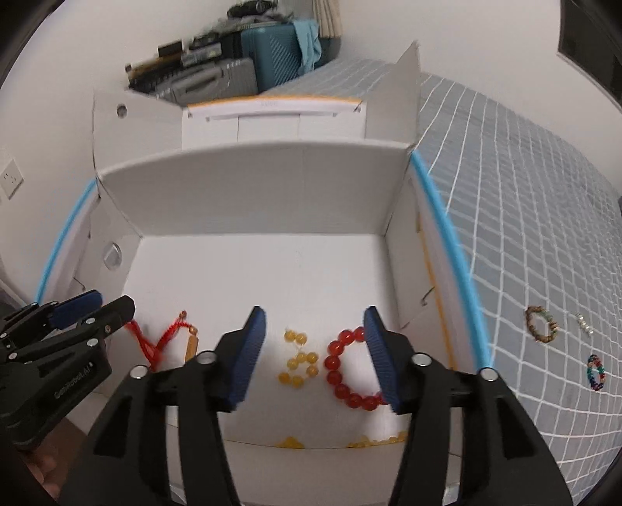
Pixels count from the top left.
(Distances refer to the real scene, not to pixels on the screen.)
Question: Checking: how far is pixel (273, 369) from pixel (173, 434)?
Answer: 5.0 inches.

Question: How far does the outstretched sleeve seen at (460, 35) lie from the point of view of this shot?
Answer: Not found.

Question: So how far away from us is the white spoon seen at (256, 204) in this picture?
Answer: White spoon not visible.

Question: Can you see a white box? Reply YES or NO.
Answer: YES.

